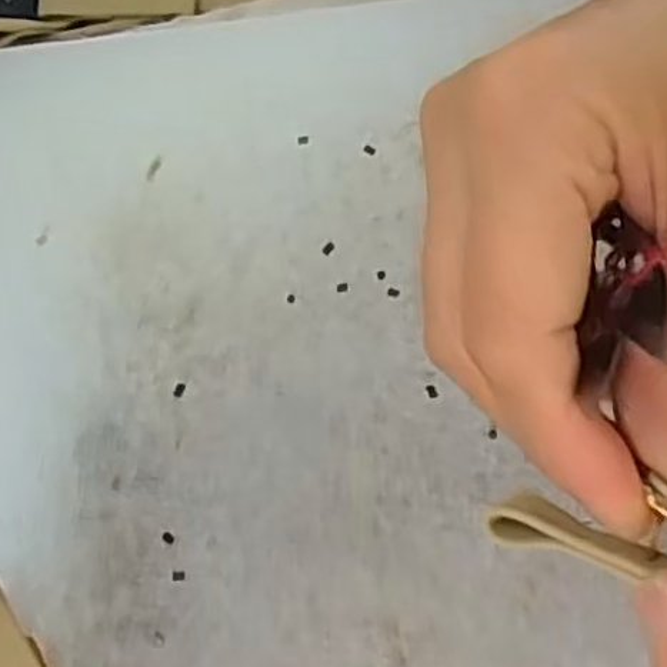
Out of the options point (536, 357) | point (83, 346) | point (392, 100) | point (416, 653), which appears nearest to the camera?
point (536, 357)

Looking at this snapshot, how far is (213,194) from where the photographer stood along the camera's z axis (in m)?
0.283

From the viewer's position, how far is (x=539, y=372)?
0.148 m

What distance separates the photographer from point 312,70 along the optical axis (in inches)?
11.92

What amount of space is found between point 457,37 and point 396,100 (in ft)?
0.106

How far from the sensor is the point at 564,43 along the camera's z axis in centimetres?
15.3

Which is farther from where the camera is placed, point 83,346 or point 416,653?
point 83,346

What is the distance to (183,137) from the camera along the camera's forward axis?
0.291 metres

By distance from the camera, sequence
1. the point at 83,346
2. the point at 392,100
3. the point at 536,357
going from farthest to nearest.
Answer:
the point at 392,100, the point at 83,346, the point at 536,357

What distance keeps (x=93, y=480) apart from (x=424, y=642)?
9.8 centimetres

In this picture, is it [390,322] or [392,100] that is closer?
[390,322]

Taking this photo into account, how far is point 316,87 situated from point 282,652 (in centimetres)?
17.3

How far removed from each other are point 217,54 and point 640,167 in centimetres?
18.8

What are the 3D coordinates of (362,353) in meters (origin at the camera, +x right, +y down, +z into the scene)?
(0.008, 0.006, 0.268)

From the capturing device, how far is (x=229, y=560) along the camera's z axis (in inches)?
9.64

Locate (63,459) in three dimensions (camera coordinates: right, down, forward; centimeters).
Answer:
(-7.5, 3.5, 25.5)

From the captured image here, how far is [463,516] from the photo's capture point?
252 mm

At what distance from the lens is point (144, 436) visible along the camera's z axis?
25.7 cm

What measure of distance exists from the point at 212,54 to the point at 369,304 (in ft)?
0.344

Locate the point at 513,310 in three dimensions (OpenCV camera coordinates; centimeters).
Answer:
(2.8, -0.4, 14.8)

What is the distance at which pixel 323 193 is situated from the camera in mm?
287

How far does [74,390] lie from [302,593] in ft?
0.280

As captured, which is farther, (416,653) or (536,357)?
(416,653)
